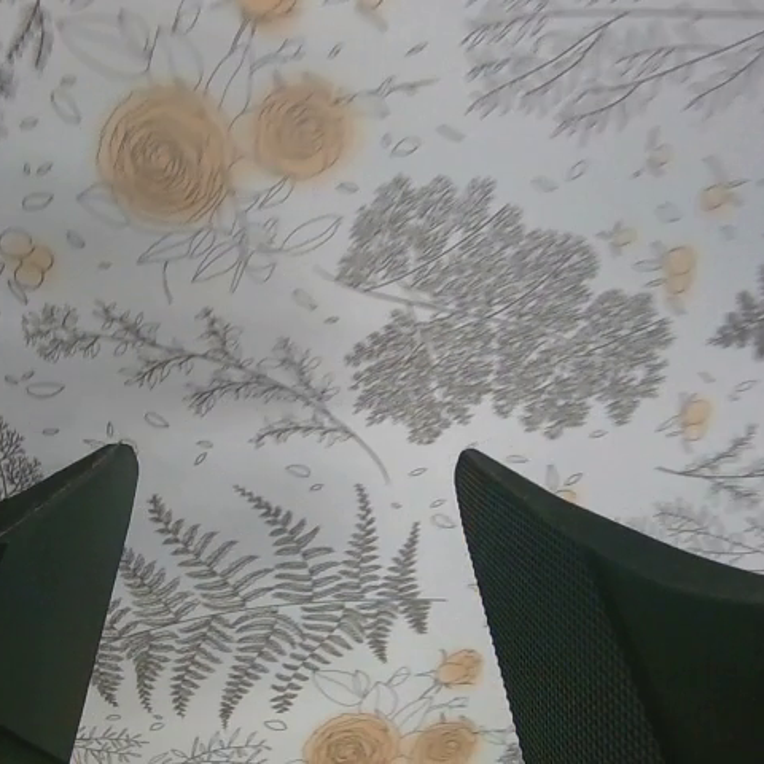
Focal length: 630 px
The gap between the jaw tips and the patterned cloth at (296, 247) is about 8 cm.
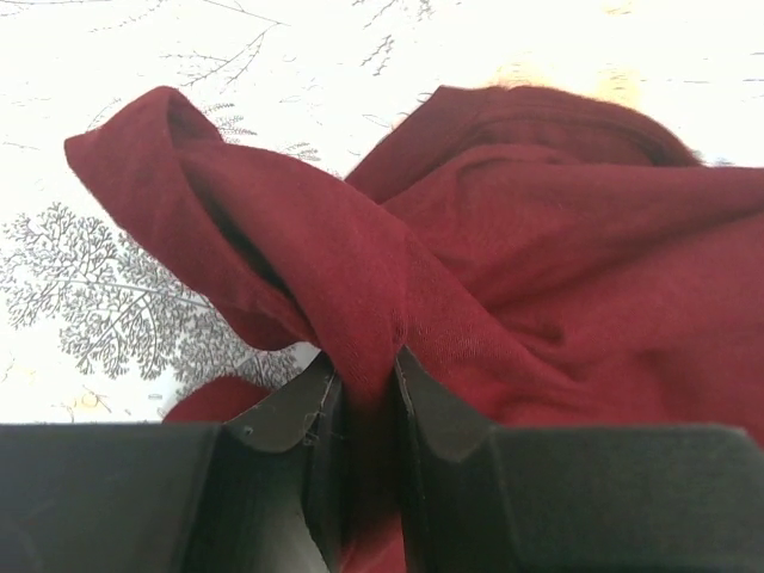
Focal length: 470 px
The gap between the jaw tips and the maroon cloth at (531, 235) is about 9 cm.
